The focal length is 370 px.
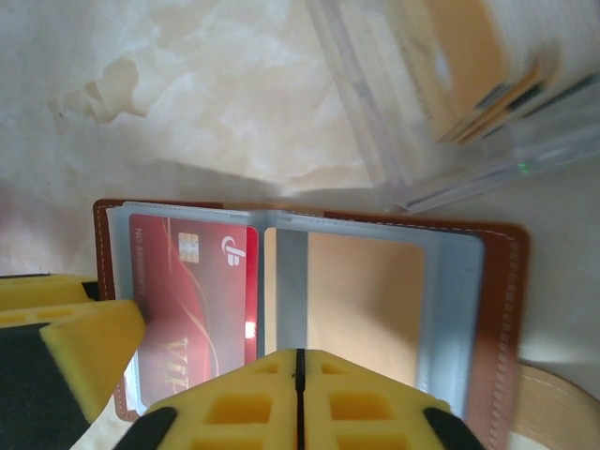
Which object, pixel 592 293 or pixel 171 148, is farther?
pixel 171 148

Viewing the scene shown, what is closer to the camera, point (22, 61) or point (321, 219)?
point (321, 219)

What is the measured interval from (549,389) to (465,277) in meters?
0.040

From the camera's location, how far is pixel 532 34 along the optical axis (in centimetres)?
4.6

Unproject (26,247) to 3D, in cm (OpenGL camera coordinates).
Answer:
(-17.8, -1.2, -23.7)

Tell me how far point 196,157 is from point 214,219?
3.7 centimetres

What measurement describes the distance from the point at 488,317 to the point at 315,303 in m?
0.050

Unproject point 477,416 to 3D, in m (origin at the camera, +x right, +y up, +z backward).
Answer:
(0.053, -0.056, -0.108)

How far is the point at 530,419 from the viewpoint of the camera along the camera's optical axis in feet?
0.346

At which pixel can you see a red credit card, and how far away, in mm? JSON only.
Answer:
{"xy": [187, 301], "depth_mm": 138}

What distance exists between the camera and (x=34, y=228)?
0.749 ft

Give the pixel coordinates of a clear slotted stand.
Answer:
(451, 94)

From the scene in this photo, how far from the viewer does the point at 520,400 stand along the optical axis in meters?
0.106

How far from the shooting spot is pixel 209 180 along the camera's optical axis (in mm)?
151

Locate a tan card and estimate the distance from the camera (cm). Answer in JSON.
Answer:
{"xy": [375, 301], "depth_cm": 10.9}

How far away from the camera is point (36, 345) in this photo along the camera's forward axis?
0.347ft

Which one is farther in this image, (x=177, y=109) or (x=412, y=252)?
(x=177, y=109)

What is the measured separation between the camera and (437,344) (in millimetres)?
104

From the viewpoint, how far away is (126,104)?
0.552ft

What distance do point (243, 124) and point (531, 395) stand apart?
0.128m
